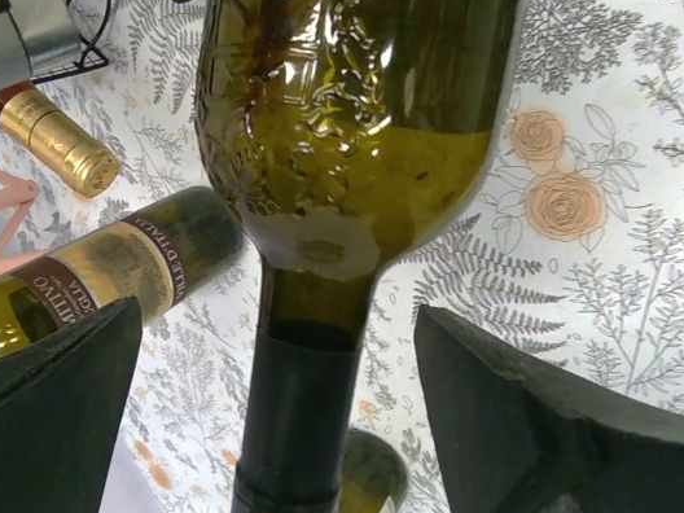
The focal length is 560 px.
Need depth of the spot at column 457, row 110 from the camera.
Roughly 4.4 in from the viewpoint.
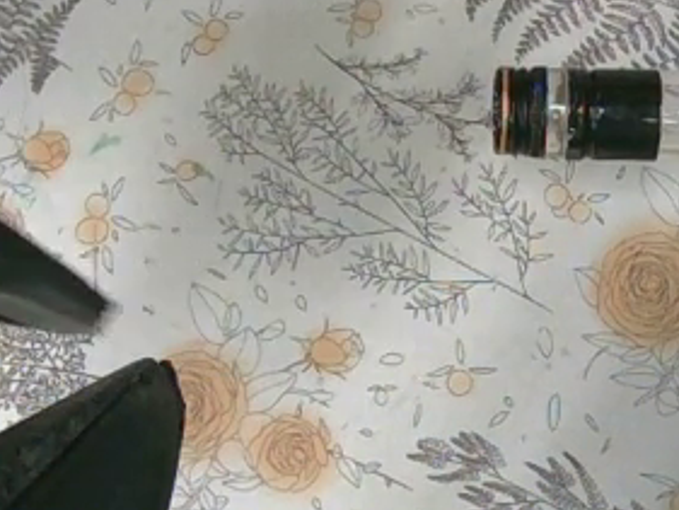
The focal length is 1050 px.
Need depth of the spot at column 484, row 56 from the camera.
Roughly 15.7 in from the viewpoint.
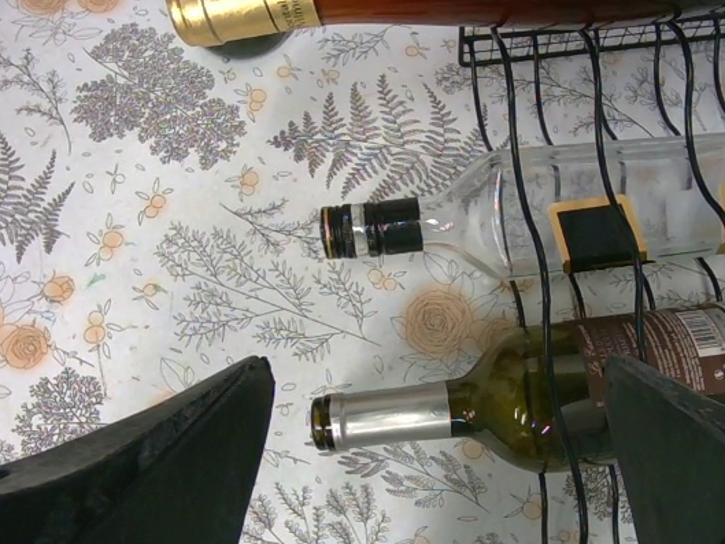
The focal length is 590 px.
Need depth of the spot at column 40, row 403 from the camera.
Roughly 14.9 in from the viewpoint.
